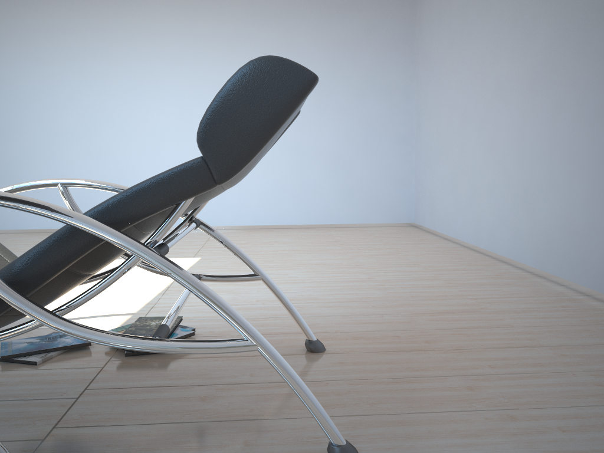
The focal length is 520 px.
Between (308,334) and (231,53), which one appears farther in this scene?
(231,53)

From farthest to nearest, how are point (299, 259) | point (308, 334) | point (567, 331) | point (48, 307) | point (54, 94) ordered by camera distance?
point (54, 94), point (299, 259), point (48, 307), point (567, 331), point (308, 334)

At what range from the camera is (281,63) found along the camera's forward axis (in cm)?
116

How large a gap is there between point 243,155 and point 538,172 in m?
2.68

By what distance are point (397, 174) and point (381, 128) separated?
57 cm

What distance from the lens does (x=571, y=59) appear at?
2935 mm

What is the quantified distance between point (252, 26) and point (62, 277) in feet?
16.5

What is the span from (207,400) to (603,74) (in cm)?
248

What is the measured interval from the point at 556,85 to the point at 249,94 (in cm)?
257

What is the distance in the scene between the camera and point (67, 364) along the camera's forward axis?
1.90 m

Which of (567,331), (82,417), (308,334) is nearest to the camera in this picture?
(82,417)

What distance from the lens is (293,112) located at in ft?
3.90

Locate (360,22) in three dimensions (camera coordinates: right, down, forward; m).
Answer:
(0.66, -2.29, 5.87)

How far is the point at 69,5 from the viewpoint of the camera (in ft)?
18.5

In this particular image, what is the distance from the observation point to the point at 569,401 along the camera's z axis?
155 centimetres

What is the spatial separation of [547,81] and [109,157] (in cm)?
452

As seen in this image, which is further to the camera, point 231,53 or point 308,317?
point 231,53

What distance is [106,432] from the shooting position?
4.61 ft

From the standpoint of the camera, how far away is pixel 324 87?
5.92 meters

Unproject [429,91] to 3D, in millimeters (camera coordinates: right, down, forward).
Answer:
(1339, -1419, 5483)

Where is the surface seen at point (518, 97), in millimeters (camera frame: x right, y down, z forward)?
(1472, -875, 3552)

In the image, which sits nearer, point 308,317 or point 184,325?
point 184,325

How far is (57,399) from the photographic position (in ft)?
5.28
